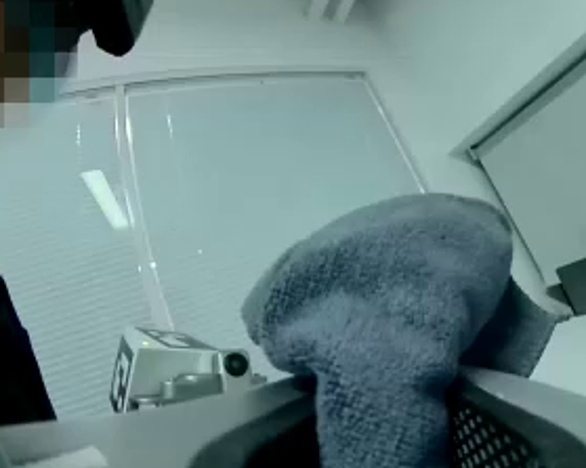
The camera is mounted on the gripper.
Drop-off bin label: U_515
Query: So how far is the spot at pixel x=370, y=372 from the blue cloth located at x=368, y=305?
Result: 0.7 inches
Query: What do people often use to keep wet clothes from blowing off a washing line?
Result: clothes pegs
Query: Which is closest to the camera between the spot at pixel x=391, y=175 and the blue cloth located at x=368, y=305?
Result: the blue cloth located at x=368, y=305
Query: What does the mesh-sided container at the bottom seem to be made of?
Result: plastic
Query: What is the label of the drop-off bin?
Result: U_515
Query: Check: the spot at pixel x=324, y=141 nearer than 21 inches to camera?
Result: no
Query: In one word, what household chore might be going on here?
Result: laundry
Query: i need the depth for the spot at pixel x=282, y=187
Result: 46.9 inches
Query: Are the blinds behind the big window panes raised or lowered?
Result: lowered
